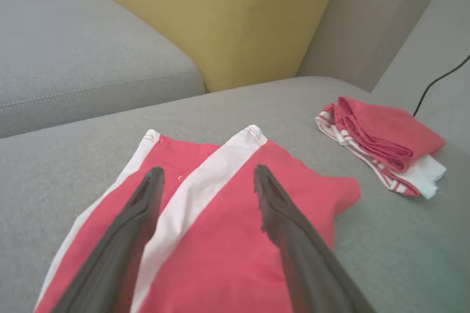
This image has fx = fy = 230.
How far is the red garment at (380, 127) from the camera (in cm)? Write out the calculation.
Real size ≈ 13.3 cm
Endpoints: (339, 98), (420, 156)
Size in pixels = √((420 − 339)² + (156 − 98)²) = 100 px
Depth = focal length × real size / size in pixels = 230 × 13.3 / 100 = 30.6 cm
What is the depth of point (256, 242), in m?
0.180
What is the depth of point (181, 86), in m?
0.541
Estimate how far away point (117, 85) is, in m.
0.457
